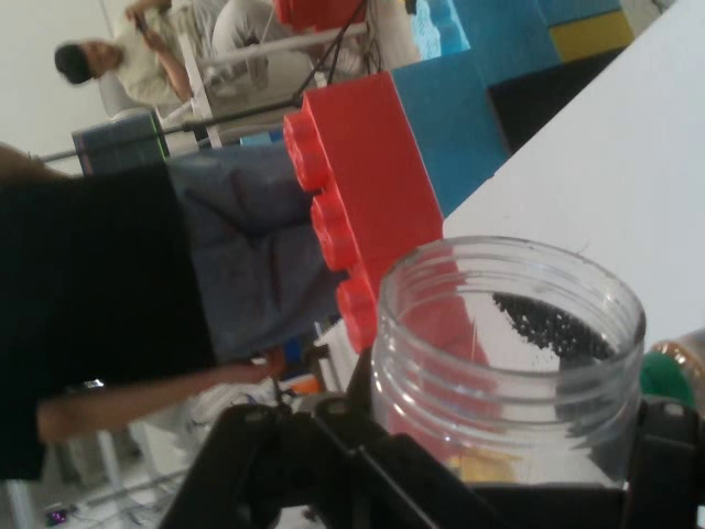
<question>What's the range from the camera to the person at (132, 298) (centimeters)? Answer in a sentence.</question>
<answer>The person at (132, 298) appears at a camera distance of 107 cm.</answer>
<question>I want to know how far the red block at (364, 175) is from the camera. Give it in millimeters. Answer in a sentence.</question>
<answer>In camera coordinates, the red block at (364, 175) has a depth of 1033 mm.</answer>
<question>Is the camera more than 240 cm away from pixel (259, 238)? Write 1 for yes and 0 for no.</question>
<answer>0</answer>
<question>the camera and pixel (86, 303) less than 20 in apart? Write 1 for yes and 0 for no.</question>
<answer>0</answer>
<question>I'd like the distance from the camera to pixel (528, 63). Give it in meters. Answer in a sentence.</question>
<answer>In camera coordinates, pixel (528, 63) has a depth of 1.11 m.</answer>
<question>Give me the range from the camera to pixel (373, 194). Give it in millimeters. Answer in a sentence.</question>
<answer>The z-distance from the camera to pixel (373, 194) is 1029 mm.</answer>
